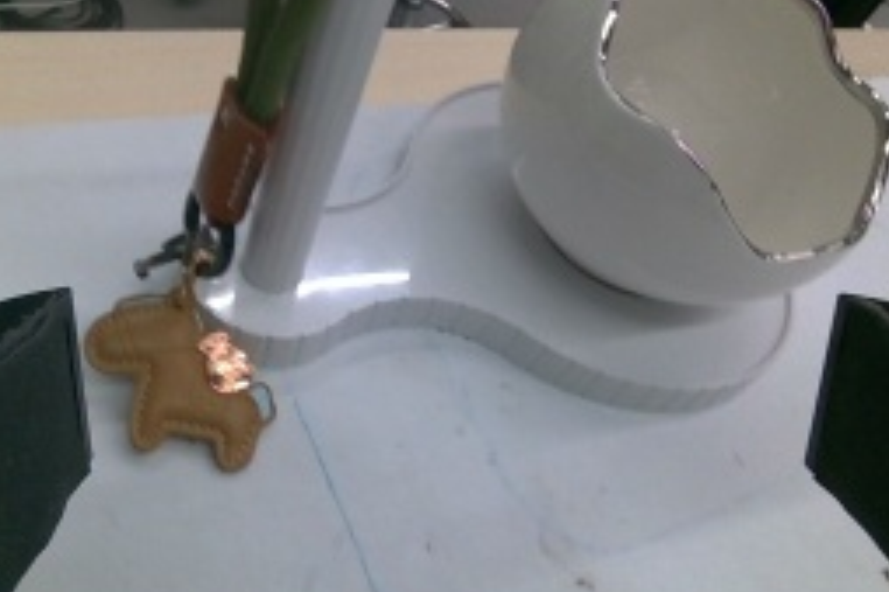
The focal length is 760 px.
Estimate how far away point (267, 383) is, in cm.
23.6
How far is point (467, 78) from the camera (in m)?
0.407
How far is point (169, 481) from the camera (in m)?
0.208
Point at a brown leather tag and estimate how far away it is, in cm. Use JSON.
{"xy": [239, 141], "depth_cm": 18.7}
